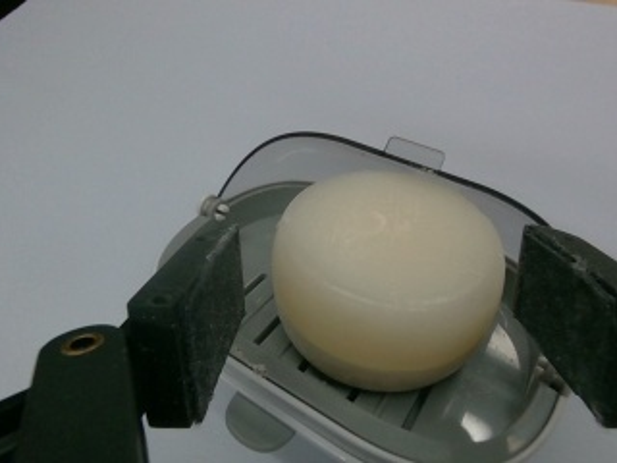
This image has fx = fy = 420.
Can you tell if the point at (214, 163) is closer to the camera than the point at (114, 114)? yes
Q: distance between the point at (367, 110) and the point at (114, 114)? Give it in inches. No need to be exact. 7 inches
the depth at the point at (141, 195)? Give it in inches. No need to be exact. 9 inches
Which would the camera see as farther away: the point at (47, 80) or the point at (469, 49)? the point at (47, 80)
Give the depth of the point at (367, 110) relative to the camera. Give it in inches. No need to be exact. 9 inches
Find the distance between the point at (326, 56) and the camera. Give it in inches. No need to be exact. 10 inches
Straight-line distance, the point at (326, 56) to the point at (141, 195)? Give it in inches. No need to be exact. 6 inches
